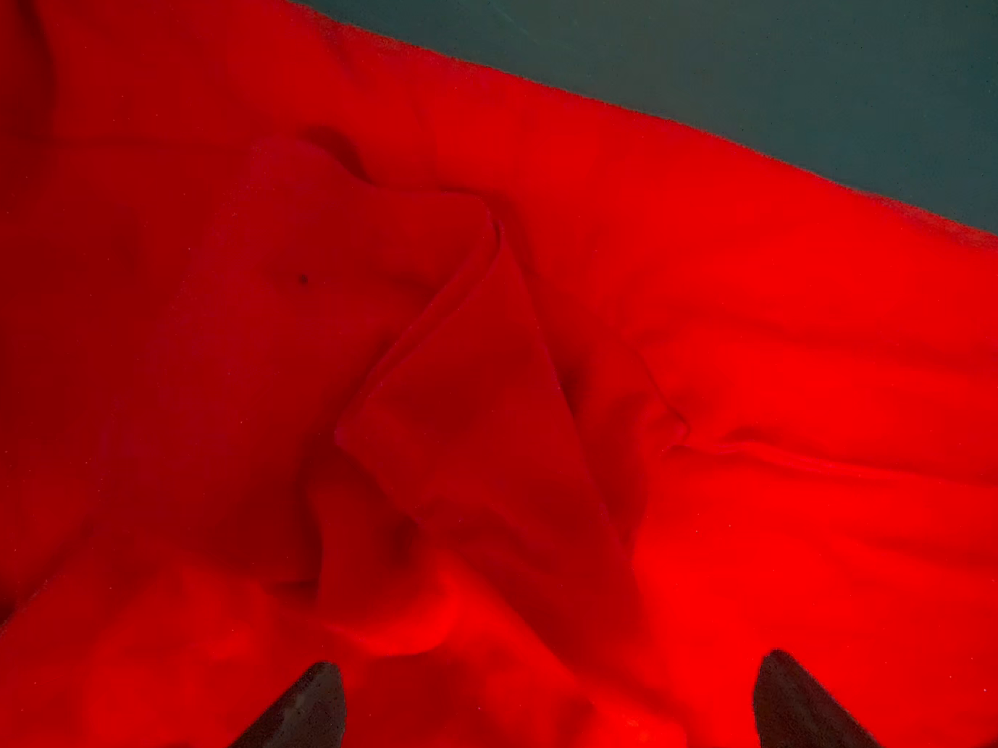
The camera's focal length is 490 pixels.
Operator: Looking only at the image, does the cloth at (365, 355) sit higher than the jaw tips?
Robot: yes
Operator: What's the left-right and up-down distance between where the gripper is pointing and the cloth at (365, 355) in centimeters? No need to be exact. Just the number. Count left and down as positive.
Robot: (5, -3)
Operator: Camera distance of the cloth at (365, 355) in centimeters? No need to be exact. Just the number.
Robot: 13
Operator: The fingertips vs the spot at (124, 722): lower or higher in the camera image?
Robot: higher
